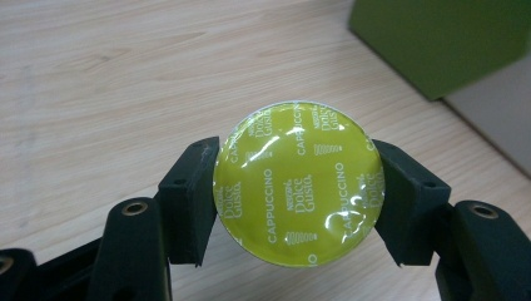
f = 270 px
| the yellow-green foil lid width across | 1.9 in |
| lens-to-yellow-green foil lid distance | 3.0 in |
